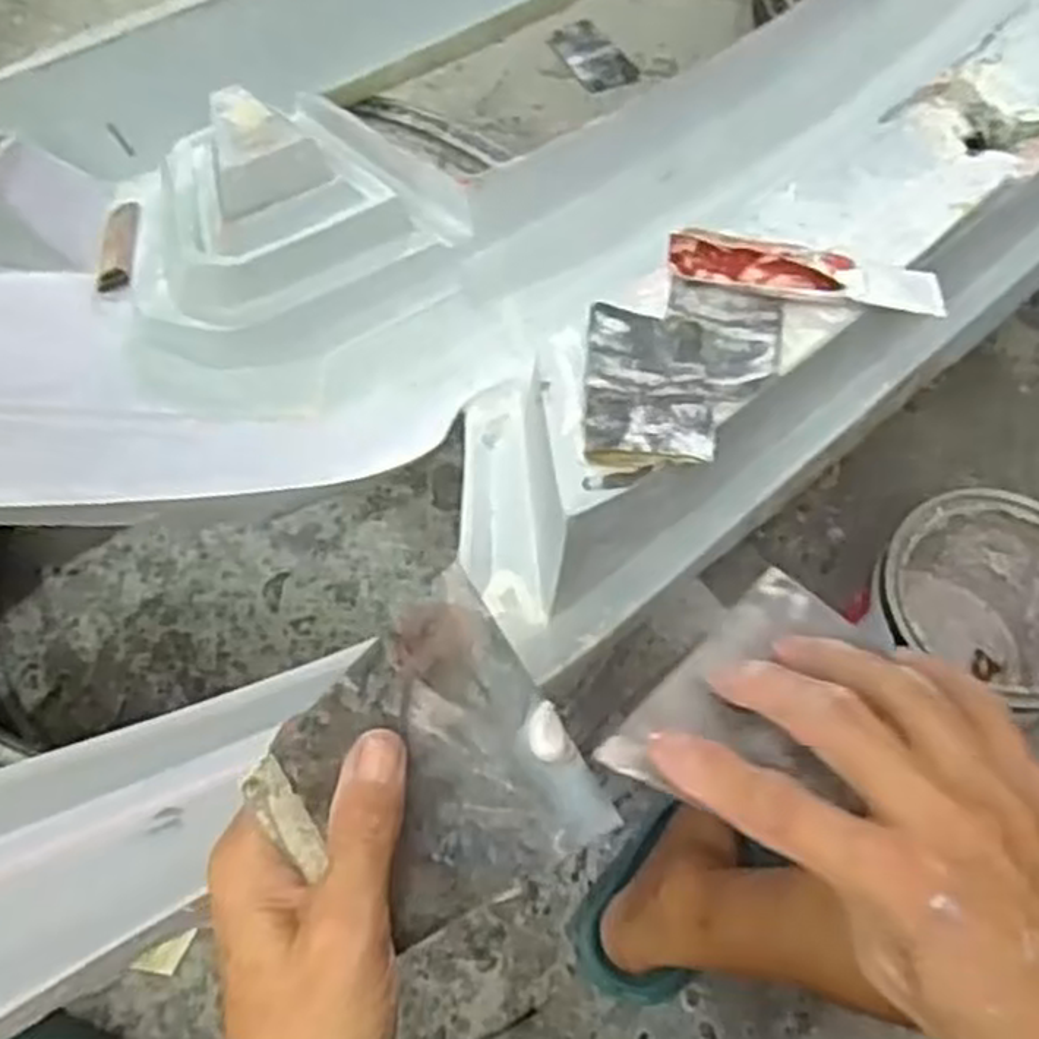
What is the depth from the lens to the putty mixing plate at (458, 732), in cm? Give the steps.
Edges: (403, 606), (569, 856)
True span across the line of sight ~ 9.8 cm
Span in pixels = sqrt((569 - 403)**2 + (856 - 606)**2) = 300 px
Focal length ~ 1030 px
Depth = focal length * true span / span in pixels = 1030 * 9.8 / 300 = 33.6 cm
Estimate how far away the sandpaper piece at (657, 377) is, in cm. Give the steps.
Edges: (624, 308), (624, 471)
True span across the line of sight ~ 9.3 cm
Span in pixels = 471 - 308 = 163 px
Depth = focal length * true span / span in pixels = 1030 * 9.3 / 163 = 58.8 cm
